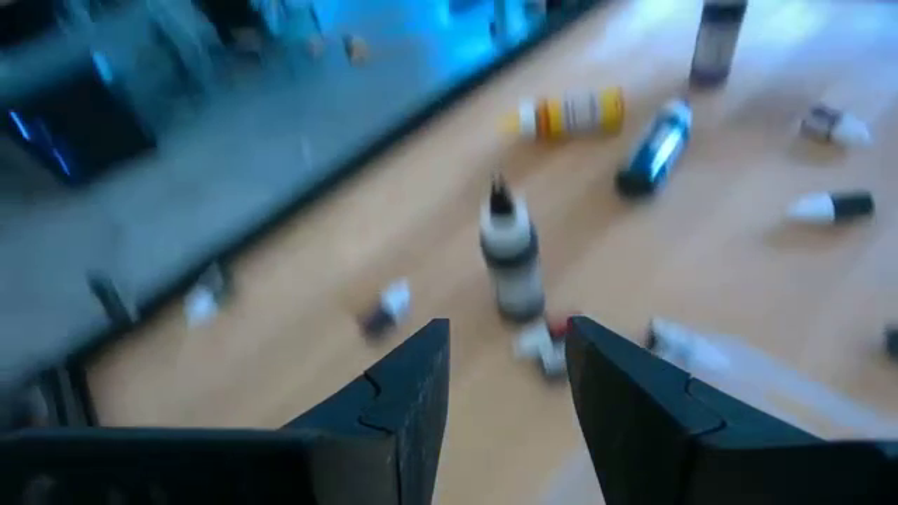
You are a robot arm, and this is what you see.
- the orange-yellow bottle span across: 4 cm
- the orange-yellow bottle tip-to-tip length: 11 cm
